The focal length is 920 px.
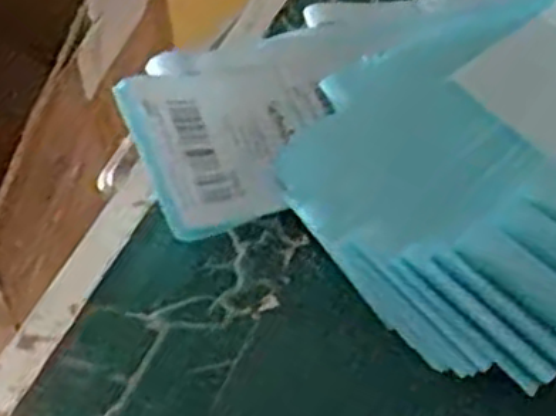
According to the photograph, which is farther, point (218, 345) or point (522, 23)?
point (522, 23)

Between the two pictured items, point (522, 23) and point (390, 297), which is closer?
point (390, 297)

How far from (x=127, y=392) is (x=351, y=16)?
0.263m

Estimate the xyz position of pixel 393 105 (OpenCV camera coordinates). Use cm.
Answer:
(6.2, -5.5, 49.1)

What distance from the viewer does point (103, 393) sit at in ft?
1.307

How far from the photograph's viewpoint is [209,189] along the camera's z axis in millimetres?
438

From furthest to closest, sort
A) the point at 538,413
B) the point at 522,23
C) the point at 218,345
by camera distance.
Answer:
the point at 522,23 → the point at 218,345 → the point at 538,413

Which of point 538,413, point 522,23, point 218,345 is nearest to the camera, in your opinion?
point 538,413

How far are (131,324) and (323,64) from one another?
17.7 centimetres

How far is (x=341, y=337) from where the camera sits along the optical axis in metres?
0.417

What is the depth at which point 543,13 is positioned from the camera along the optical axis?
53.9 cm

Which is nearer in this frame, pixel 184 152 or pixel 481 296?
pixel 481 296

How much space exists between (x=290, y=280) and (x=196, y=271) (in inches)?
1.83

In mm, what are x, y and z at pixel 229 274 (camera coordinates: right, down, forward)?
(-23, 32, 445)

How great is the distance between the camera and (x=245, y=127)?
1.536 feet

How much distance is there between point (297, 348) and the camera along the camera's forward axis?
41.7 centimetres

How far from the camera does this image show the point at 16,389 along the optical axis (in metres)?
0.401

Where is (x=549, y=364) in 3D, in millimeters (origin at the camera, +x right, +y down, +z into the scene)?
(116, 67, 384)

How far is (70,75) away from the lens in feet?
2.855

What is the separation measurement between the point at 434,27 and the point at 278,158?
14.4 cm

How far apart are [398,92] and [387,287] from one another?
13.1 cm

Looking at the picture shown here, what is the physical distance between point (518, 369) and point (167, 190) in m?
0.177

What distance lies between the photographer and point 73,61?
861 mm
